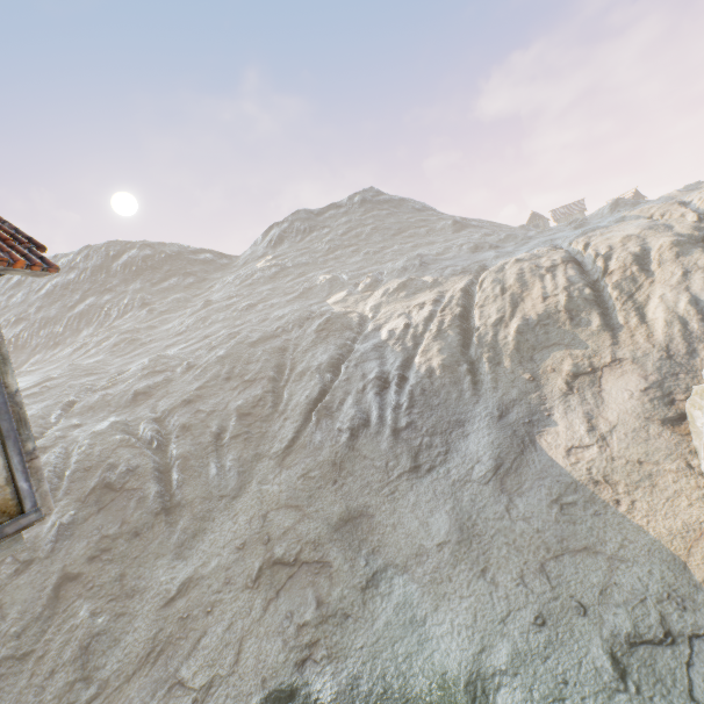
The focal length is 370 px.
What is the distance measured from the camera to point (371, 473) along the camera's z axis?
2046 centimetres

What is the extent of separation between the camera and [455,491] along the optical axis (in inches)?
696

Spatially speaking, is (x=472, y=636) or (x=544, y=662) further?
(x=472, y=636)

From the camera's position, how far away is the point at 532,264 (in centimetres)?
3356

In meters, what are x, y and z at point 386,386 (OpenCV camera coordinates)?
(2.47, 2.43, 26.75)

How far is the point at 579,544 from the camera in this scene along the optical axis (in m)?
13.3

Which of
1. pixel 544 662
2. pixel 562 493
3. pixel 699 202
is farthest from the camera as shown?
pixel 699 202

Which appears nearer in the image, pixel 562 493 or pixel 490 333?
pixel 562 493

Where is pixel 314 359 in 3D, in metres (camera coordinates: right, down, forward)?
(-3.44, 0.65, 34.05)

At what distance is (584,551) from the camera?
42.7 feet

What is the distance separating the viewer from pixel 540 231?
57939 mm

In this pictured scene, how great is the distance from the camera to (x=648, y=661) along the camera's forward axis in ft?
31.6

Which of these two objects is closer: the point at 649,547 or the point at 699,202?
the point at 649,547

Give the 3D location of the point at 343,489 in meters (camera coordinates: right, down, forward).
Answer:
(-0.46, 7.36, 20.09)

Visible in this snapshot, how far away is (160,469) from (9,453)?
2301 cm

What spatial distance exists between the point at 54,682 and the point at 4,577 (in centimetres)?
726

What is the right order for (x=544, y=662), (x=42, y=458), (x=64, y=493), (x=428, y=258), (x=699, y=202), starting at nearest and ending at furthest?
(x=544, y=662)
(x=64, y=493)
(x=42, y=458)
(x=699, y=202)
(x=428, y=258)

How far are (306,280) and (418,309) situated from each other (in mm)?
34045

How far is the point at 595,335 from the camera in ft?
74.9

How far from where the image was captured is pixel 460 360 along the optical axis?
26.3m

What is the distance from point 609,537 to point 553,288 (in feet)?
66.4

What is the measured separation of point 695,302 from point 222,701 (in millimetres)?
27998

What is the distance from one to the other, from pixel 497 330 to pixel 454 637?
20.3 m
